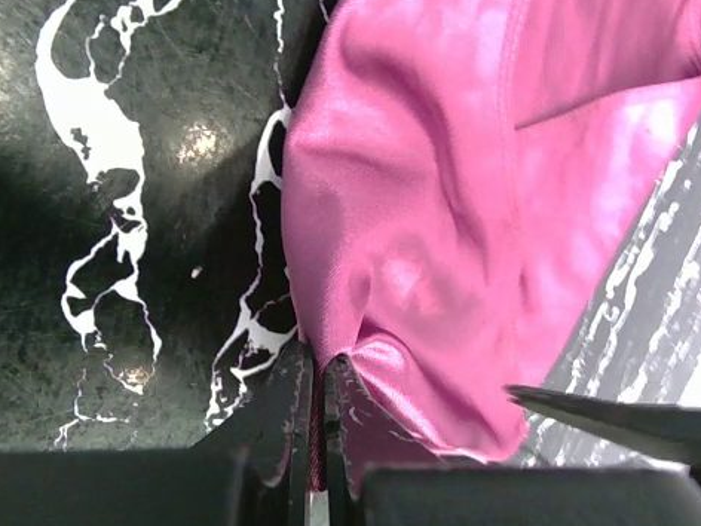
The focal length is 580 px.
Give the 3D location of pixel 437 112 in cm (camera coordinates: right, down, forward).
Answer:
(2.8, -4.9, 19.0)

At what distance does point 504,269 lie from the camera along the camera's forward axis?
246mm

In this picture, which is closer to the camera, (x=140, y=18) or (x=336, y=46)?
(x=140, y=18)

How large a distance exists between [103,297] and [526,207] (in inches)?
7.25

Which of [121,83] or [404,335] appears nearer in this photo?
[121,83]

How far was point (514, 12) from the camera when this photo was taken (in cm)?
20.3

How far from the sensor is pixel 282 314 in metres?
0.17

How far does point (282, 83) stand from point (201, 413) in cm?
9.3

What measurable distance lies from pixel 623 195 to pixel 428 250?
0.15 metres

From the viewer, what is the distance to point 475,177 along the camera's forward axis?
8.33 inches

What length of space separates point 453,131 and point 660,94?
0.523 feet

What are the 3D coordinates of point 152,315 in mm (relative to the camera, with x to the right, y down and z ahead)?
(-49, 13, 140)

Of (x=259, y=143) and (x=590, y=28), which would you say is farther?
(x=590, y=28)

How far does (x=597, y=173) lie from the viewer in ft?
0.93

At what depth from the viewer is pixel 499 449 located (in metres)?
0.26

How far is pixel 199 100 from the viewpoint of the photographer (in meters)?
0.13

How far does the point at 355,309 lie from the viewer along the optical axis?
0.17m

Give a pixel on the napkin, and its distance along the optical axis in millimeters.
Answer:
[492, 143], 213 millimeters
